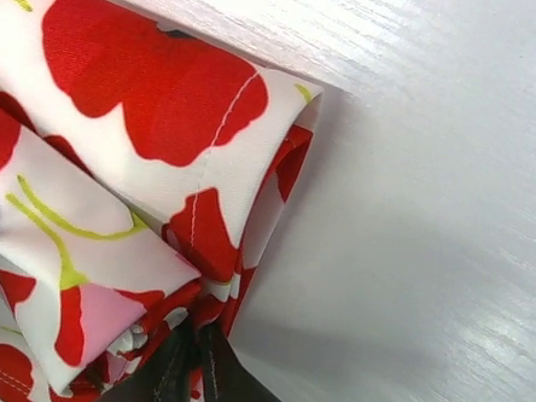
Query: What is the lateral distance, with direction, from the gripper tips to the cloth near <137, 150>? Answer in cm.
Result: 1.3cm to the left.
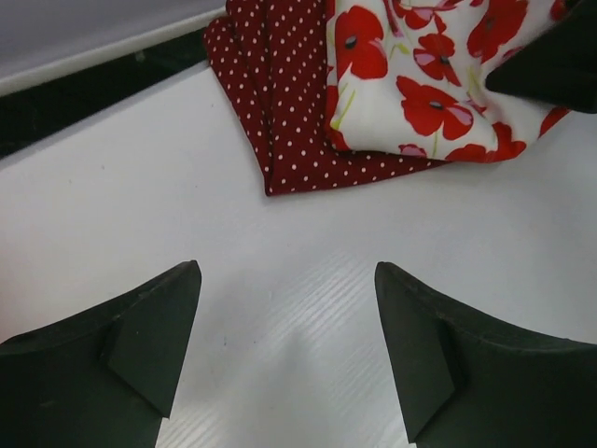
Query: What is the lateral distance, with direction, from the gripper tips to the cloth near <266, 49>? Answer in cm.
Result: 2.2cm to the left.
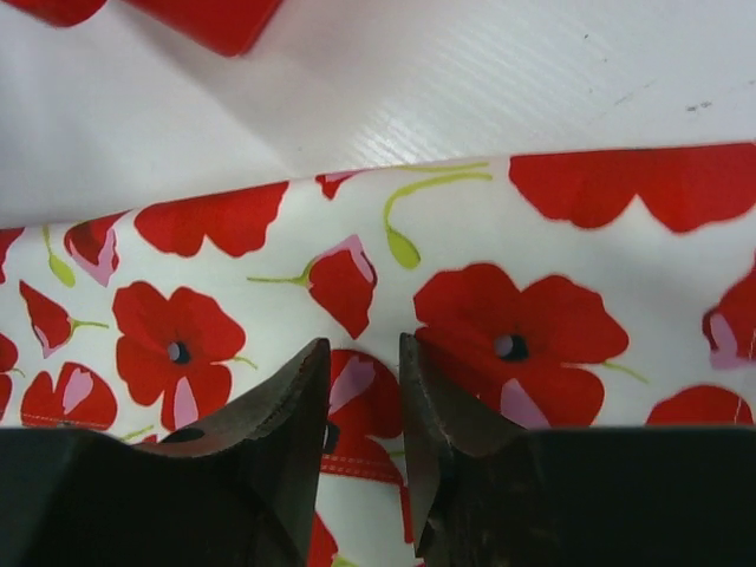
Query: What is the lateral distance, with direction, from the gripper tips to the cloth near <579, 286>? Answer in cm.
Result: 6.0cm to the right.
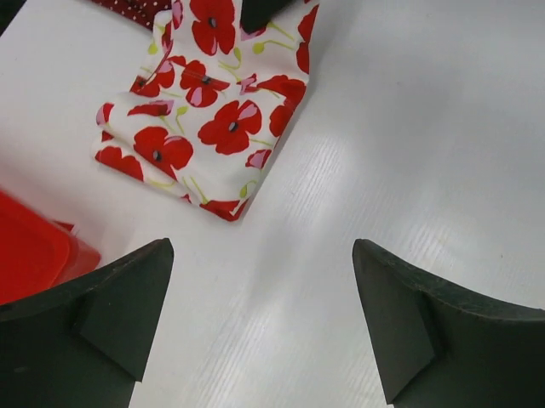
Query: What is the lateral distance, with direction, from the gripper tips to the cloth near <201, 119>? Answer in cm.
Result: 7.2cm to the left.
